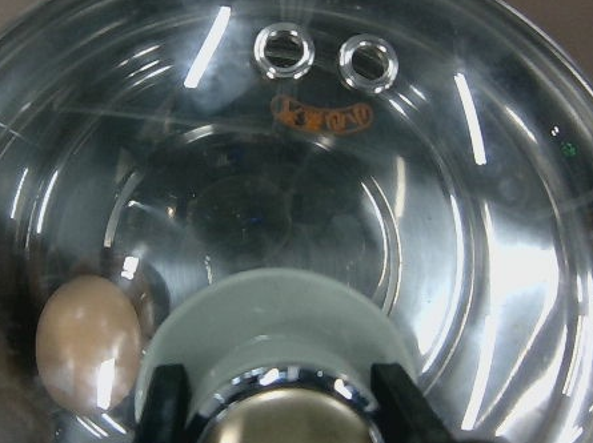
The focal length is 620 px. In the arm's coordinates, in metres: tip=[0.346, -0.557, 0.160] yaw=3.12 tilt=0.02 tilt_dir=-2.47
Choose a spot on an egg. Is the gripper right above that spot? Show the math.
Egg: at (88, 329)
Where the gripper would land: (279, 402)
Offset right in the picture ≈ -0.067 m
Offset up in the picture ≈ -0.005 m (as if seen from straight overhead; perspective puts the point's pixel above the landing spot)
Picture right, in the arm's axes = (cos(yaw), sin(yaw)) = (cos(3.12), sin(3.12)) = (-1.000, 0.022)
Picture up, in the arm's axes = (-sin(yaw), cos(yaw)) = (-0.022, -1.000)
Move = offset right × picture right + offset up × picture up = -0.067 × (-1.000, 0.022) + (-0.005) × (-0.022, -1.000) = (0.067, 0.004) m
Target = tip + move = (0.346, -0.557) + (0.067, 0.004) = (0.413, -0.553) m
Length of the move = √(0.067² + 0.004²) = 0.067 m
Lined up (within 0.02 m)? 0.067 ≥ 0.02, so no
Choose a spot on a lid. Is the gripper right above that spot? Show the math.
Lid: at (183, 176)
Where the gripper would land: (279, 402)
Offset right in the picture ≈ -0.032 m
Offset up in the picture ≈ 0.049 m
Picture right, in the arm's axes = (cos(yaw), sin(yaw)) = (cos(3.12), sin(3.12)) = (-1.000, 0.022)
Picture up, in the arm's axes = (-sin(yaw), cos(yaw)) = (-0.022, -1.000)
Move = offset right × picture right + offset up × picture up = -0.032 × (-1.000, 0.022) + 0.049 × (-0.022, -1.000) = (0.031, -0.050) m
Target = tip + move = (0.346, -0.557) + (0.031, -0.050) = (0.377, -0.607) m
Length of the move = √(0.031² + (-0.050)²) = 0.059 m
Lined up (within 0.02 m)? 0.059 ≥ 0.02, so no
